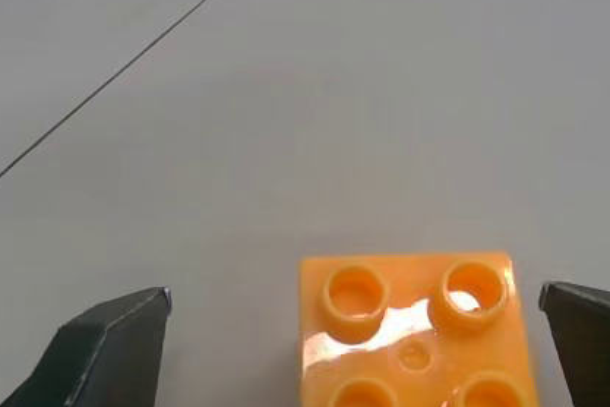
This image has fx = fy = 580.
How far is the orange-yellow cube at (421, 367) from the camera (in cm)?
8.6
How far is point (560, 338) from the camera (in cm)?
9.2
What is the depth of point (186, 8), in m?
0.174
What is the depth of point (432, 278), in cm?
9.2
